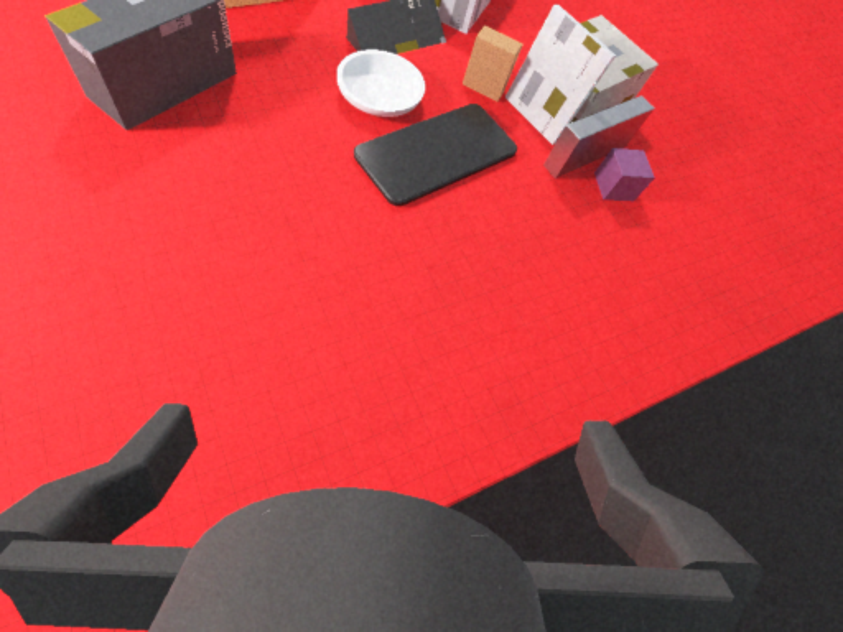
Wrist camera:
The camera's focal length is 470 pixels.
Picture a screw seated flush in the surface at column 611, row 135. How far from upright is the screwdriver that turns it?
roughly 89 deg
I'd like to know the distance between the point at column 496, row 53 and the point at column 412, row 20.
roughly 11.6 centimeters
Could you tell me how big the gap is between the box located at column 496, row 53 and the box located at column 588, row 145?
roughly 9.3 centimeters
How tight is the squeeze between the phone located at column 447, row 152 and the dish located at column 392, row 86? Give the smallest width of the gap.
roughly 1.3 centimeters
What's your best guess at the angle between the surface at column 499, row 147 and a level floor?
roughly 2 deg
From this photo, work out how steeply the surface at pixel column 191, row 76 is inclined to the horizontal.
roughly 90 deg
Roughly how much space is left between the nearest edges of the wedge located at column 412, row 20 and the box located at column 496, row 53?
roughly 5.4 centimeters
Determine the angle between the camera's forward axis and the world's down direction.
roughly 29 deg
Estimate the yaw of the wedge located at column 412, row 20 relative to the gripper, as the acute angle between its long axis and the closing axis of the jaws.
roughly 35 deg
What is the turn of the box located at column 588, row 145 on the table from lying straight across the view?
roughly 34 deg
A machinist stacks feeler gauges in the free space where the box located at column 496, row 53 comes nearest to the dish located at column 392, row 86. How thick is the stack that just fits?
roughly 5.3 centimeters
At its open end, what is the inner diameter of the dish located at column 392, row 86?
roughly 7.9 centimeters
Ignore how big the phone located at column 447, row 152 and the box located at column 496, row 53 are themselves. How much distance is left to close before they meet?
roughly 2.6 centimeters
